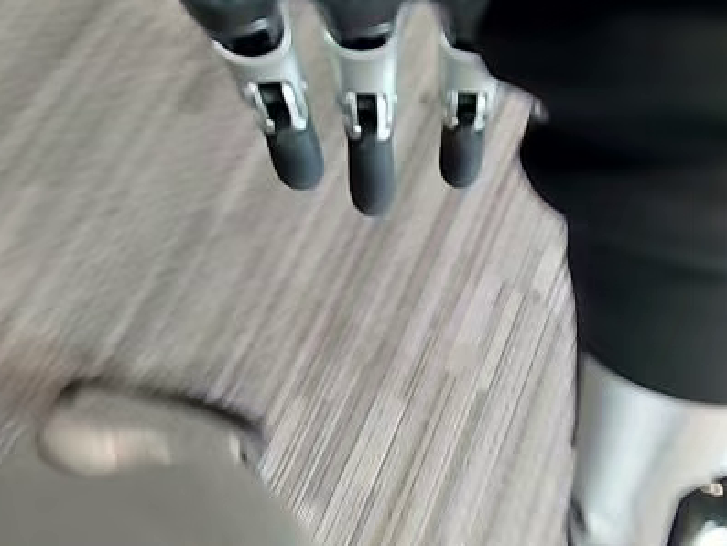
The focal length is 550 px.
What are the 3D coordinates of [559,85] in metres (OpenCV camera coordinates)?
(0.021, -0.020, 0.057)

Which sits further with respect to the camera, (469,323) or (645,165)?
(469,323)

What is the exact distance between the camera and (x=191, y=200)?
609 mm

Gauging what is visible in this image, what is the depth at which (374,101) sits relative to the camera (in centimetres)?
19.1

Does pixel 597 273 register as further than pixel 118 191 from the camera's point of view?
No

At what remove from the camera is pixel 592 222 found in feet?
0.199

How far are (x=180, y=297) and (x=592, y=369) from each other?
56.9cm

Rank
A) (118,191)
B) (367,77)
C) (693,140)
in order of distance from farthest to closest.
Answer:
(118,191) > (367,77) > (693,140)

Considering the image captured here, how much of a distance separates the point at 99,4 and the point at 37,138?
0.489ft

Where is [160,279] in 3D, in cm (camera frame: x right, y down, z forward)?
(-20.3, 0.7, 58.9)

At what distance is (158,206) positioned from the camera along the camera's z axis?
0.595 meters

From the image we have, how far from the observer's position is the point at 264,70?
0.156 meters

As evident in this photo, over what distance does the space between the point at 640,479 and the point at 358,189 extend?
0.459 feet

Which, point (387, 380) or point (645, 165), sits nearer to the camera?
point (645, 165)

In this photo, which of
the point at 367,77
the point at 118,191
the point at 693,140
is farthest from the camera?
the point at 118,191

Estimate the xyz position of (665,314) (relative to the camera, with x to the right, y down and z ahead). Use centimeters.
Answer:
(3.4, 0.5, 5.8)

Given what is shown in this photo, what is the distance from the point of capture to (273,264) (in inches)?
25.28

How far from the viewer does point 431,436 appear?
71.3 centimetres

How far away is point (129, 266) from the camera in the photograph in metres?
0.578

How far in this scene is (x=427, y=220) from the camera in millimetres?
738

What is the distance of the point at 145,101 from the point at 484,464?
604 millimetres

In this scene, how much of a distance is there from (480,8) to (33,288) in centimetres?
56.9

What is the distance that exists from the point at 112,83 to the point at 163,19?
9.0 centimetres
